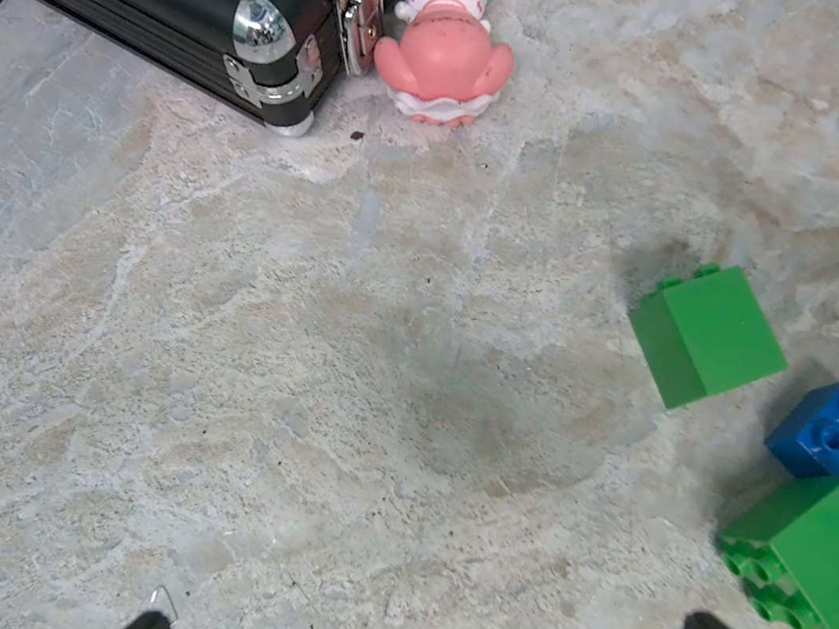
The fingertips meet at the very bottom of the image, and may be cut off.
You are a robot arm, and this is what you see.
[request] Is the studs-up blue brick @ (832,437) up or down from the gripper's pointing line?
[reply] down
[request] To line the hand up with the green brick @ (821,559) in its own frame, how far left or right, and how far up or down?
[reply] right: 12.8 centimetres, then down: 5.2 centimetres
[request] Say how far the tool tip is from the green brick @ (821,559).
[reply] 15.0 centimetres
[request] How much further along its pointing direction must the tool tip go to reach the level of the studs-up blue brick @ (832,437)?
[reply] 9.2 centimetres
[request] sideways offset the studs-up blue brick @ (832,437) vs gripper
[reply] right: 14.7 centimetres
